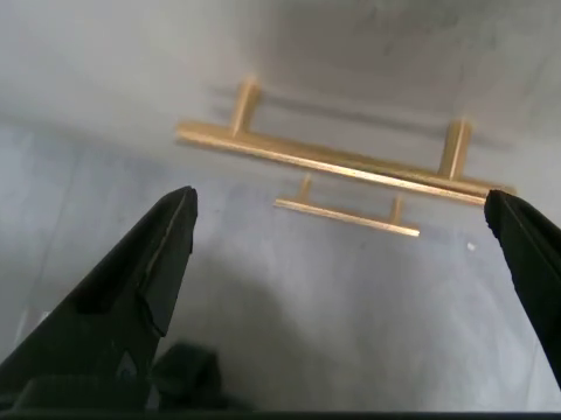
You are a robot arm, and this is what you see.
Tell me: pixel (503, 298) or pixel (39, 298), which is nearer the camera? Pixel (503, 298)
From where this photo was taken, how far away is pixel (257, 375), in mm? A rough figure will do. 529 millimeters
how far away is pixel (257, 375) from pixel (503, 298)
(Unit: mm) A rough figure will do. 341 millimeters
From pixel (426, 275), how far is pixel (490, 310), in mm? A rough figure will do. 91 millimeters
